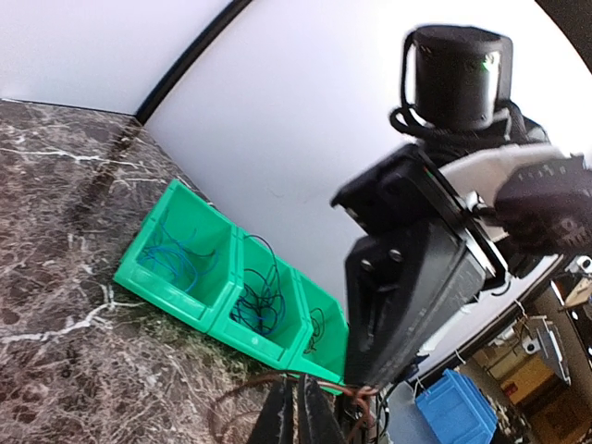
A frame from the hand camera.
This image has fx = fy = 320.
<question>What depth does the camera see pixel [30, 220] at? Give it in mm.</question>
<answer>266 mm</answer>
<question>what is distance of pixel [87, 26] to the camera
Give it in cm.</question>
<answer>39.6 cm</answer>
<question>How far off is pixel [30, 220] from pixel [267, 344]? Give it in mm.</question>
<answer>317 mm</answer>
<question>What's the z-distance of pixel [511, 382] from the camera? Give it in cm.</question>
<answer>340.8 cm</answer>
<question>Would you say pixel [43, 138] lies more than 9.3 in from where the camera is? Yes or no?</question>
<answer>yes</answer>
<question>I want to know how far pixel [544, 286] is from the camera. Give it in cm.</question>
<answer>61.9 cm</answer>
